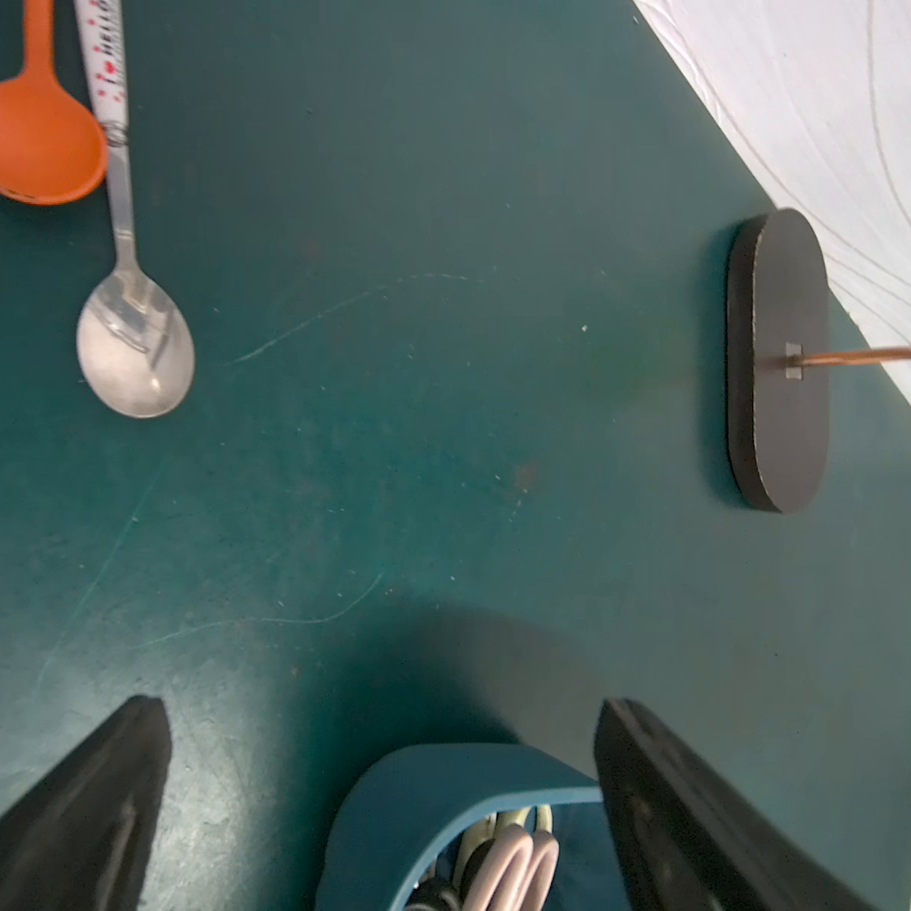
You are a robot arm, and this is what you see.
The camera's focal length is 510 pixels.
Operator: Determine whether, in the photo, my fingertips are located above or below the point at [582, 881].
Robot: above
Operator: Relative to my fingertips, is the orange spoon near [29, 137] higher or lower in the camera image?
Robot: higher
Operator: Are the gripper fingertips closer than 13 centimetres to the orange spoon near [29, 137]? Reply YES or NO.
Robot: NO
